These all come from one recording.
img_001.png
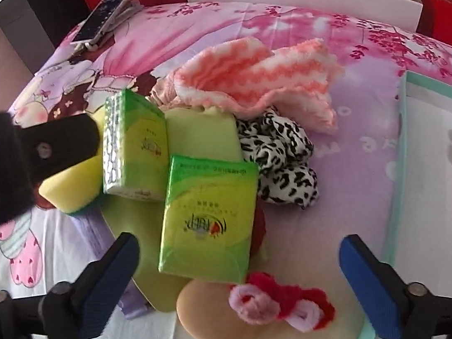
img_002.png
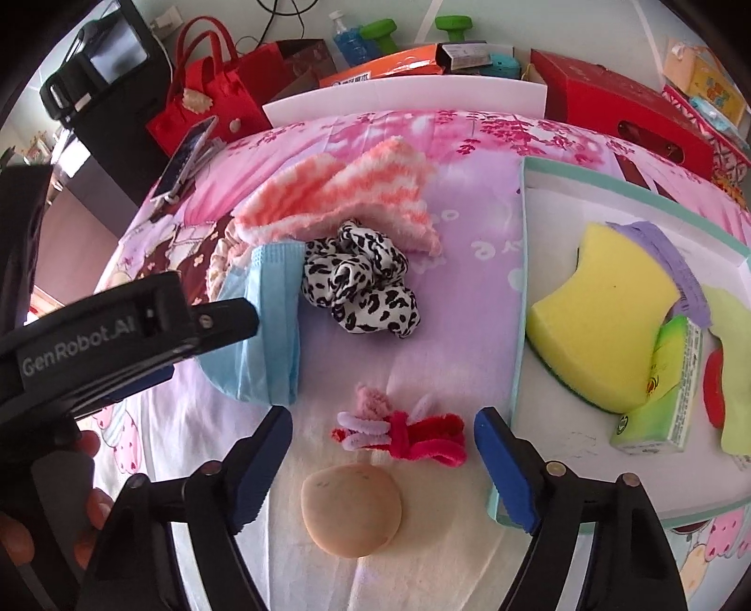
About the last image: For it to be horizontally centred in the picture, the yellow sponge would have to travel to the left.
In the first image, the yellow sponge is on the left.
